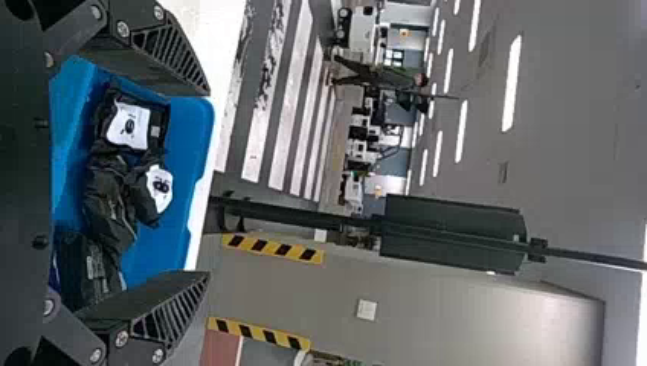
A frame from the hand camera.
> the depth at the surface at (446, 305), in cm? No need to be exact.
Looks like 227 cm.
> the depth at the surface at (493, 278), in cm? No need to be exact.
Looks like 242 cm.
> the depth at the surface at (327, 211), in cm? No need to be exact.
Looks like 714 cm.
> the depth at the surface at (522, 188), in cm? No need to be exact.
Looks like 368 cm.
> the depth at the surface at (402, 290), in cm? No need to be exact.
Looks like 233 cm.
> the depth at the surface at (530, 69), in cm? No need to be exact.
Looks like 394 cm.
